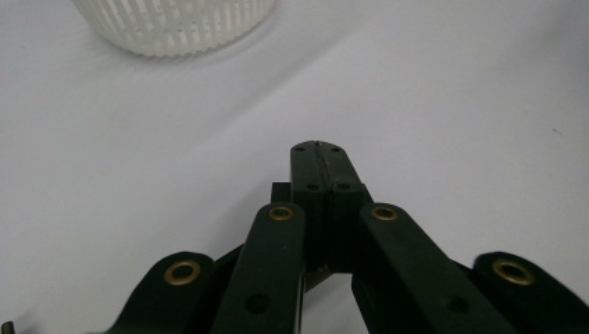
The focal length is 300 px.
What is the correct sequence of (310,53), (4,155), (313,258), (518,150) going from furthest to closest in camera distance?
(310,53)
(518,150)
(4,155)
(313,258)

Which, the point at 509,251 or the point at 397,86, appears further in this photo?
the point at 397,86

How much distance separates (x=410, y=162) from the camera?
6.00 inches

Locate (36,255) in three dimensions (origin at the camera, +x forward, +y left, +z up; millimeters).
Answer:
(117, 101, -35)

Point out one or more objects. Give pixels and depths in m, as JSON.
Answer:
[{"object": "table", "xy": [184, 120], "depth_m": 0.157}]

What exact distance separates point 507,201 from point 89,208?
0.629 feet

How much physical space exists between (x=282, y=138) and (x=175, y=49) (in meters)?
0.081

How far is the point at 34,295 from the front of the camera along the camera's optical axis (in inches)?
4.34

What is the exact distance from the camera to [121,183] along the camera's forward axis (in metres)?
0.136

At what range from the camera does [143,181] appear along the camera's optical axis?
0.137 m

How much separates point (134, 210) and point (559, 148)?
0.219 m

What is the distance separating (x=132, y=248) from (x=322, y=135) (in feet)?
0.331

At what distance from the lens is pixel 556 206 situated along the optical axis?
145 millimetres

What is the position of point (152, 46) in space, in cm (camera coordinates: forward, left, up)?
(16.5, 7.8, 6.6)

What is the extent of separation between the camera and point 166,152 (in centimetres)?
14.6

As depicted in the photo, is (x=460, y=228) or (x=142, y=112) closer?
(x=460, y=228)

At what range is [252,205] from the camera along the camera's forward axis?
13.5 centimetres

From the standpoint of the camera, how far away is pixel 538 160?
0.159 metres
